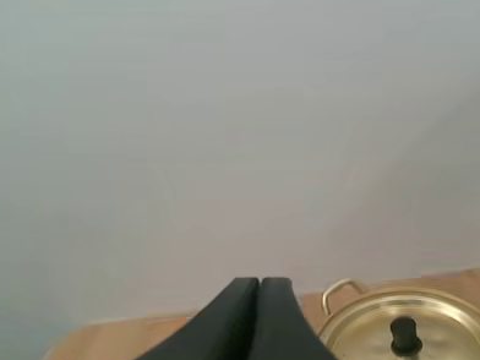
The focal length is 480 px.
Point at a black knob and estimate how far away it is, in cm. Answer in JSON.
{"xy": [405, 344], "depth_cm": 40.6}
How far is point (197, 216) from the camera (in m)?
0.581
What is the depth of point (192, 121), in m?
0.530
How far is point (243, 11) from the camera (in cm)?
48.3
